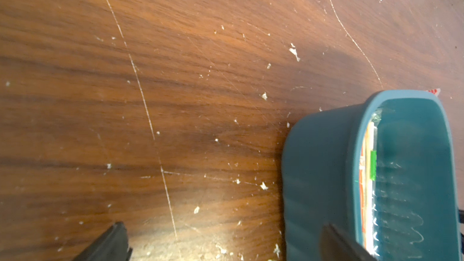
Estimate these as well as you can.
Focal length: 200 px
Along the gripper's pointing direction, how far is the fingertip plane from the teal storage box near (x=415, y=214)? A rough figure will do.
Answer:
About 3 inches, forward only.
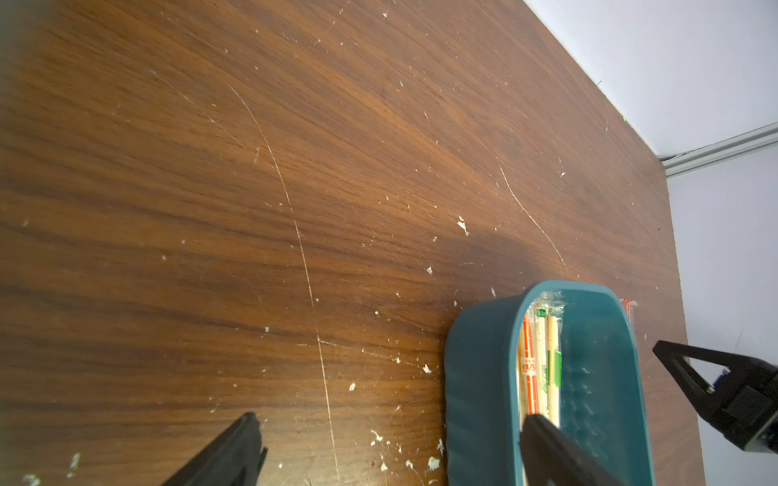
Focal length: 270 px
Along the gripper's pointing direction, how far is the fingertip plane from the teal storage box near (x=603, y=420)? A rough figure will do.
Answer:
About 3 inches, forward only.
